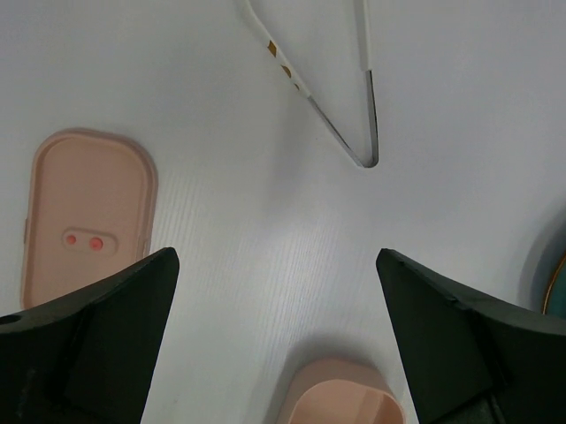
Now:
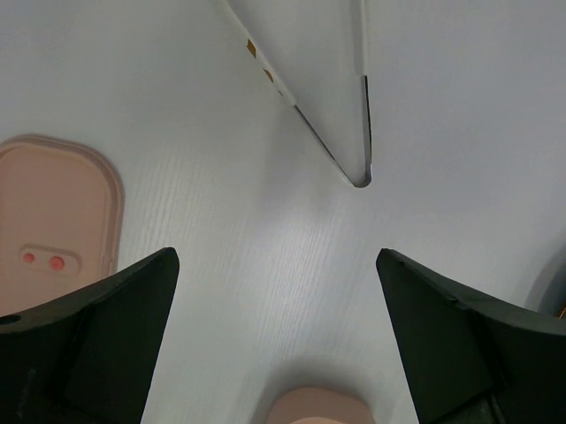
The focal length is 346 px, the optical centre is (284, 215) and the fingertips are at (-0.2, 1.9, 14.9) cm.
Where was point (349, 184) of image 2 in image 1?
[358, 165]
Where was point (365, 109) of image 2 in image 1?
[371, 100]
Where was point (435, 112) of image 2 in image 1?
[431, 103]
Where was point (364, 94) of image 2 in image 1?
[369, 87]
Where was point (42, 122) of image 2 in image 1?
[87, 116]
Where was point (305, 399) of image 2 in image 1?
[324, 367]
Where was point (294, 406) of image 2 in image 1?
[315, 374]
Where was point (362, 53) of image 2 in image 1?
[366, 50]
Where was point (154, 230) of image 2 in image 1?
[183, 213]
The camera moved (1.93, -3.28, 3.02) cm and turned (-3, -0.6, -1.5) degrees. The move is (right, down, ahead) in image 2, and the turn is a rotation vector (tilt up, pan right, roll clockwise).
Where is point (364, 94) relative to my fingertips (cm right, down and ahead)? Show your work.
In image 1: (369, 87)
Lens distortion: small
With the camera's turn undone = (369, 87) rotated by (3, 0.6, 1.5) degrees = (378, 68)
Shift in y = 68 − 94 = -26 px
Pixels from centre = 68 − 215 = -147 px
Depth = (focal length × move down − pixels from centre × move ahead) ÷ shift = (346 × (-3.28) − (-147) × 3.02) ÷ (-26) = (-1134.88 − (-443.94)) ÷ (-26) = -690.94 ÷ (-26) = 26.6 cm
Right of the camera = (x − centre x) × depth ÷ focal length = (364 − 284) × 26.6 ÷ 346 = 6.2 cm
Down from the camera = (y − centre y) × depth ÷ focal length = (94 − 215) × 26.6 ÷ 346 = -9.3 cm
Offset = (right, down, depth) − fingertips = (6.2, -9.3, 26.6) − (-0.2, 1.9, 14.9) = (6.4, -11.2, 11.7) cm
Between the fingers? no
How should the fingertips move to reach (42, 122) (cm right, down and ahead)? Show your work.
In image 1: (87, 116)
Lens distortion: small
With the camera's turn undone = (87, 116) rotated by (3, 0.6, 1.5) degrees = (91, 92)
Shift in x = 91 − 42 = 49 px
Pixels from centre = 91 − 284 = -193 px
Depth = (focal length × move right − pixels from centre × move ahead) ÷ shift = (346 × 1.93 − (-193) × 3.02) ÷ 49 = (667.78 − (-582.86)) ÷ 49 = 1250.64 ÷ 49 = 25.5 cm
Right of the camera ≈ -18.1 cm
Down from the camera ≈ -7.0 cm
Offset = (right, down, depth) − fingertips = (-18.1, -7.0, 25.5) − (-0.2, 1.9, 14.9) = (-17.9, -8.9, 10.6) cm
Between the fingers? no
